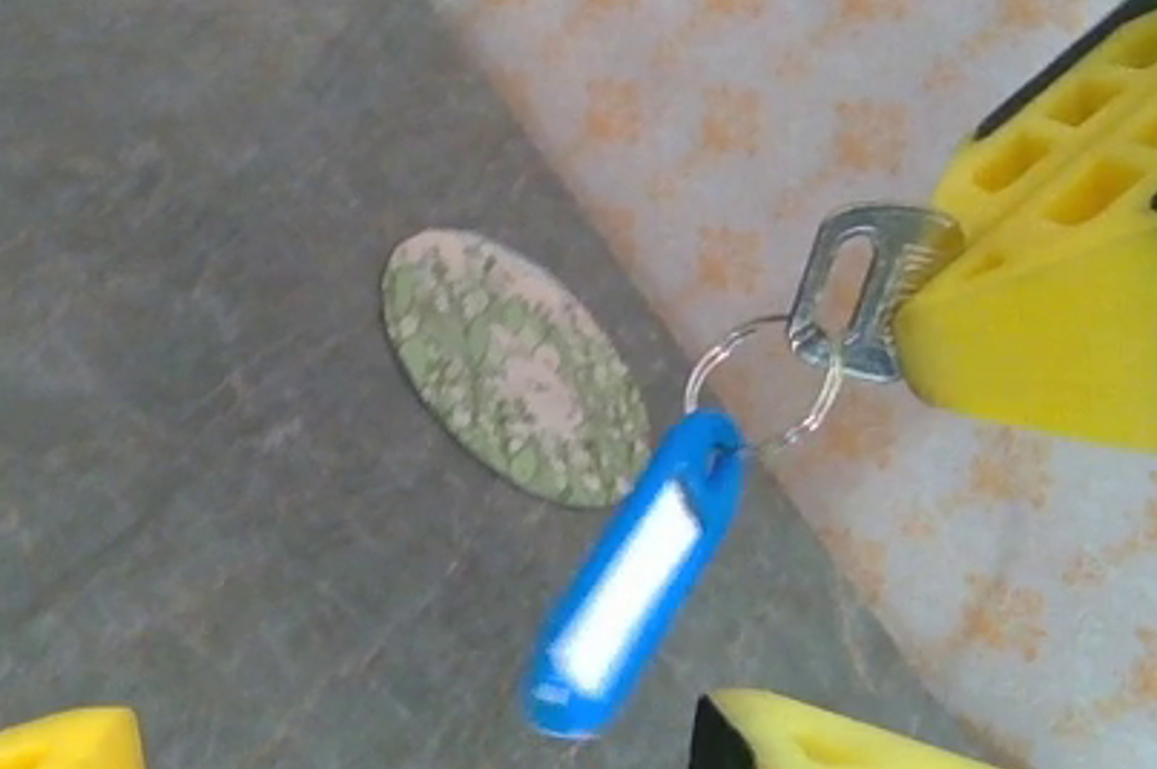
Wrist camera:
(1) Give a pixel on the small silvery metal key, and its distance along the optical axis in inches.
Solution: (865,282), 6.4 in
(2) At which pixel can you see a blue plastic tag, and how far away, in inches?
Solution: (635,578), 5.7 in
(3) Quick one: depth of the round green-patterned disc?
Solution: 23.8 in.
